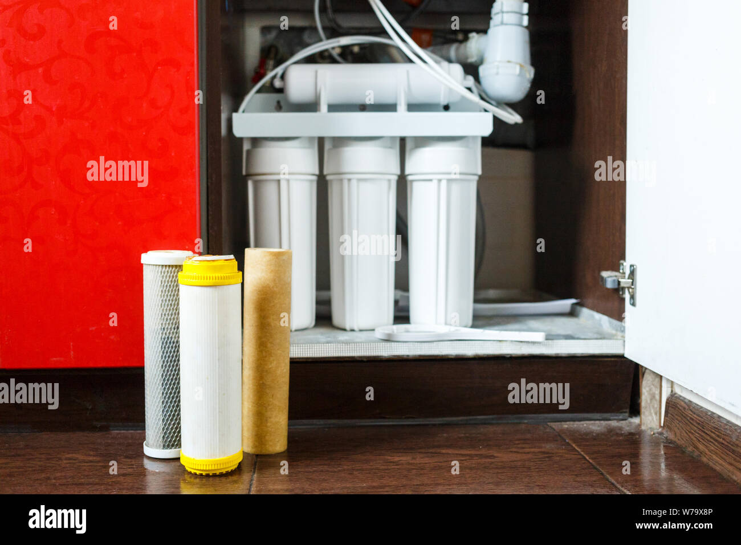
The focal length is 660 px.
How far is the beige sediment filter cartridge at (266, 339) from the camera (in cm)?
86.2
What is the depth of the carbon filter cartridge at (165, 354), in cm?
84.2
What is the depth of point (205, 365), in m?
0.783
